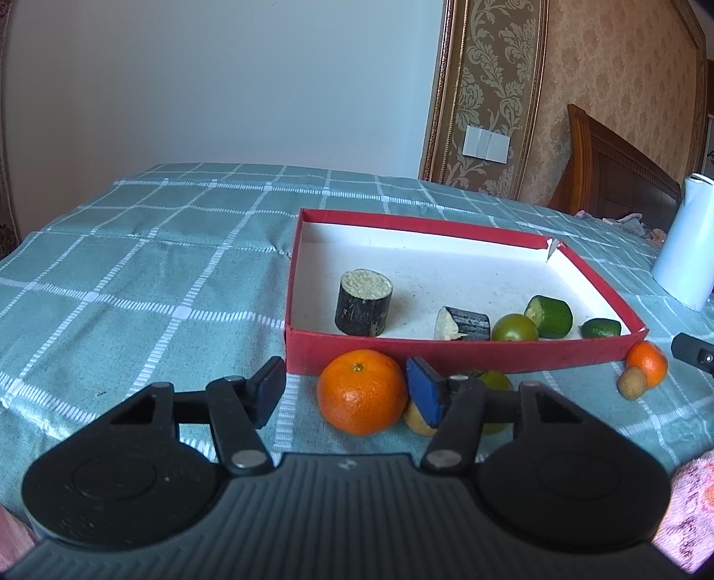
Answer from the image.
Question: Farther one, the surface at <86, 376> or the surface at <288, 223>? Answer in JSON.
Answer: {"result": "surface at <288, 223>"}

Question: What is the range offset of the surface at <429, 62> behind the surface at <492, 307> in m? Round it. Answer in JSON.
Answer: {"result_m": 0.43}

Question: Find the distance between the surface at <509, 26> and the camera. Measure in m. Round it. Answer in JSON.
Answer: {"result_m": 0.65}

